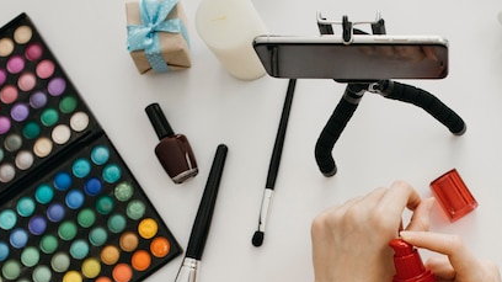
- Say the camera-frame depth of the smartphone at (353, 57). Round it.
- 69 centimeters
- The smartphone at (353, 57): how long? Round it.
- 14 centimeters
